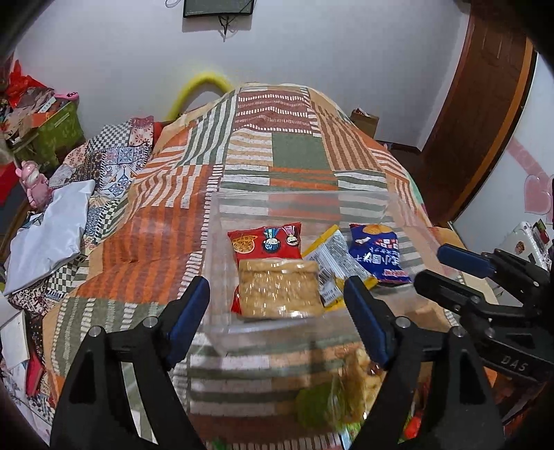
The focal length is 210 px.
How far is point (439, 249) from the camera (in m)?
0.14
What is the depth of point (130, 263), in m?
0.23
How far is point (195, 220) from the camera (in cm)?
28.8
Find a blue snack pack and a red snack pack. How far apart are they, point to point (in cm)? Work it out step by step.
Blue snack pack: at (374, 247), depth ≈ 23.6 cm
Red snack pack: at (264, 241), depth ≈ 23.8 cm
Difference across the image ≈ 13.1 cm
Depth difference = 23.8 - 23.6 = 0.2 cm
Straight-line distance = √(difference across the image² + depth difference²) = √(13.1² + 0.2²) = 13.1 cm
